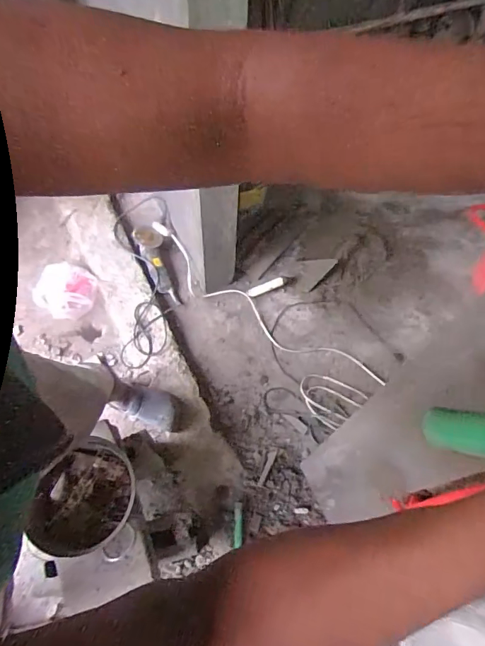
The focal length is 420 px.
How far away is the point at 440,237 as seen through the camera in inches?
67.83

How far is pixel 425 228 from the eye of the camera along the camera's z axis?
1.736 metres

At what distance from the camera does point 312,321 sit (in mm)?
1554

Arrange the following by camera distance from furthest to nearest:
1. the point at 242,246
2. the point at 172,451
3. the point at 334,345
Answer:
the point at 242,246 > the point at 334,345 > the point at 172,451

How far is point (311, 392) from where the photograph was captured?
143.0cm

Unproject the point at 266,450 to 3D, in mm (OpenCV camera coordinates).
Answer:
(77, 401, 1332)

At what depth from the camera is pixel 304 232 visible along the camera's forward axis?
1729 millimetres

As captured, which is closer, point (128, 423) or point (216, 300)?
point (128, 423)

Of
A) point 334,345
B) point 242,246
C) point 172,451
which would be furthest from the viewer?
point 242,246

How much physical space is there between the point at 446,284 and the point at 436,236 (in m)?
0.226

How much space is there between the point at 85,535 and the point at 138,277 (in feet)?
3.025

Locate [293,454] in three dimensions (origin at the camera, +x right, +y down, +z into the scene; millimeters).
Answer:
(163, 418, 1351)

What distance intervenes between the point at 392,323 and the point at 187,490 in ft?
3.000

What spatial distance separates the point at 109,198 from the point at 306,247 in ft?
2.652

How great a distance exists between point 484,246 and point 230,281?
3.371 ft

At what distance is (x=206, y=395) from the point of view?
1.469m

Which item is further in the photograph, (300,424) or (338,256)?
(338,256)

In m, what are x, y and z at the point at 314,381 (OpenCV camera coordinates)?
(0.252, 0.202, 1.470)

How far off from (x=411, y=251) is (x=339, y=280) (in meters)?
0.344

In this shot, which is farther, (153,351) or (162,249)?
(162,249)

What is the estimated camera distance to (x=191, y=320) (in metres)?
1.561

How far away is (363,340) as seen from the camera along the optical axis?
151.0cm

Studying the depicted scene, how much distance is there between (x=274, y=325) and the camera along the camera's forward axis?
154.8cm
